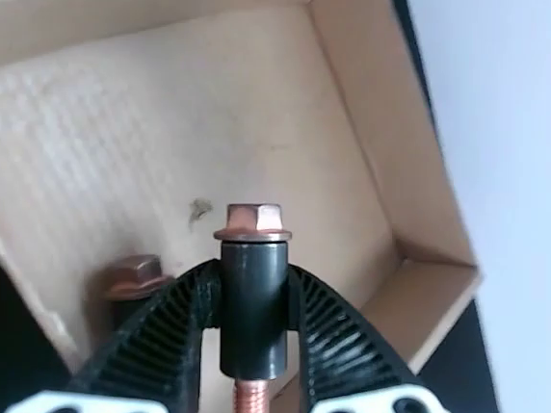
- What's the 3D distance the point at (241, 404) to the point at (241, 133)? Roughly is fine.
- 10 cm.
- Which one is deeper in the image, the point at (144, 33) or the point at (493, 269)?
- The point at (493, 269).
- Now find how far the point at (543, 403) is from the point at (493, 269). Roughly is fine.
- 9 cm.
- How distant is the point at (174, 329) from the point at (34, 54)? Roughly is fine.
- 9 cm.
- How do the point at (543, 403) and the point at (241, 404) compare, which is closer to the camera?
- The point at (241, 404).
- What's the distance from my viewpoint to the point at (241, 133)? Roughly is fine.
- 18 cm.
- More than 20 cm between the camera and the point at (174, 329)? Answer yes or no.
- No.
